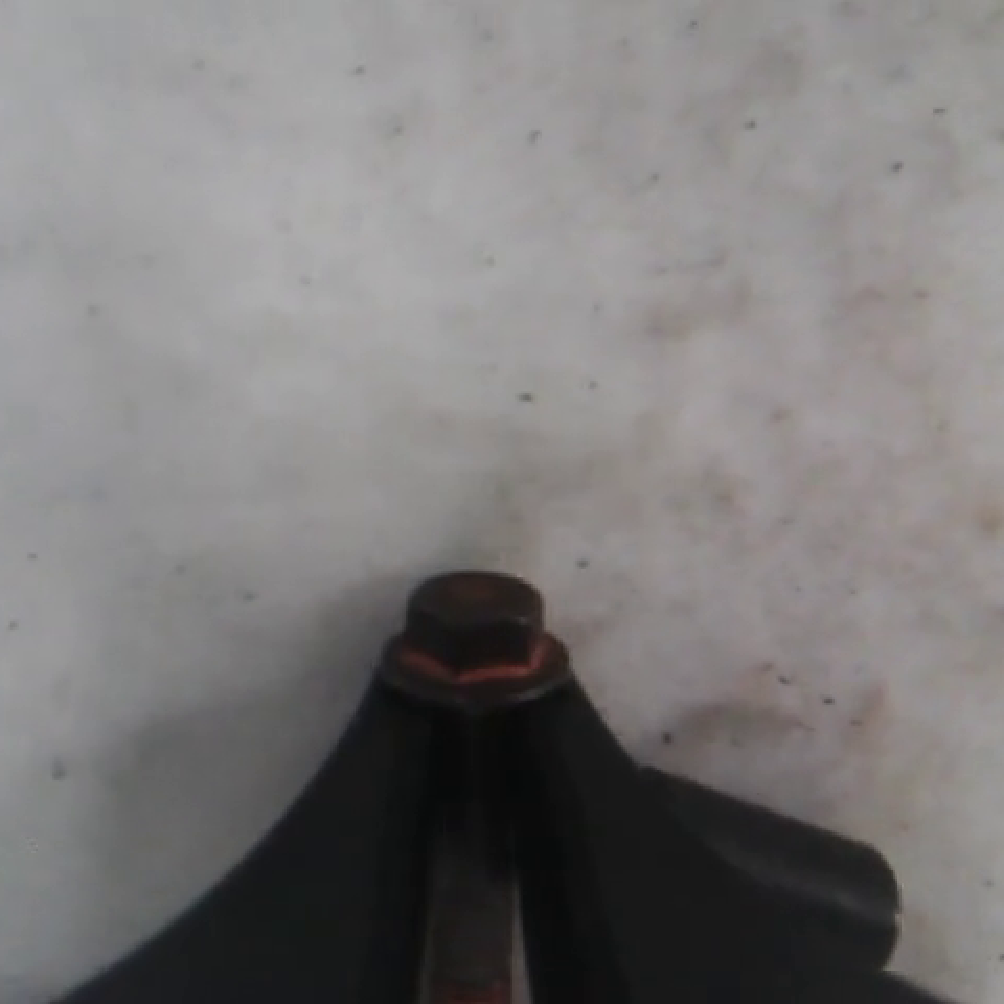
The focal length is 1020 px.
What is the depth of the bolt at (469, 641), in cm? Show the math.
Physical size ≈ 1.8 cm
Endpoints: (384, 659), (544, 627)
Apparent size = √((544 - 384)² + (659 - 627)²) = 163 px
Distance from the camera = focal length · physical size / apparent size = 1020 · 1.8 / 163 = 11.3 cm
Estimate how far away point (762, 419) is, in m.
0.127
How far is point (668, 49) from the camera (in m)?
0.116
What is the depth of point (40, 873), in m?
0.113
